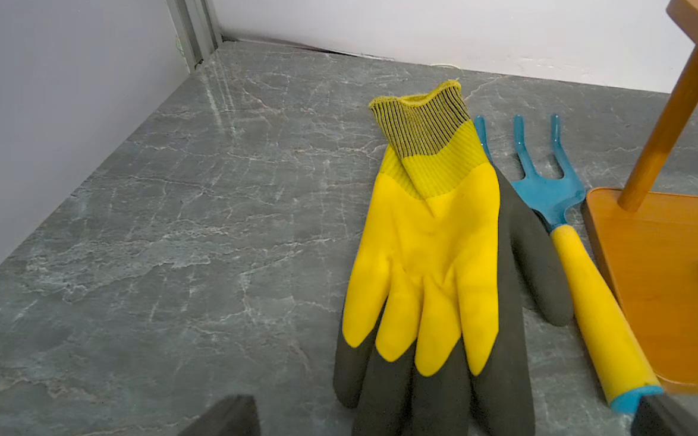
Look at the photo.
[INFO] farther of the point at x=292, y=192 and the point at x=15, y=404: point at x=292, y=192
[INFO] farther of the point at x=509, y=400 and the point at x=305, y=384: point at x=305, y=384
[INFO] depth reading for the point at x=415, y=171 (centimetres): 25.9
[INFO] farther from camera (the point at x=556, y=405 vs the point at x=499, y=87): point at x=499, y=87
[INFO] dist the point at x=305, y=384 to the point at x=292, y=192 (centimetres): 12.8
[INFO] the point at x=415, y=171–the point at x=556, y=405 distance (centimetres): 14.8
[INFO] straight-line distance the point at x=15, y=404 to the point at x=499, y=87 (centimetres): 39.1
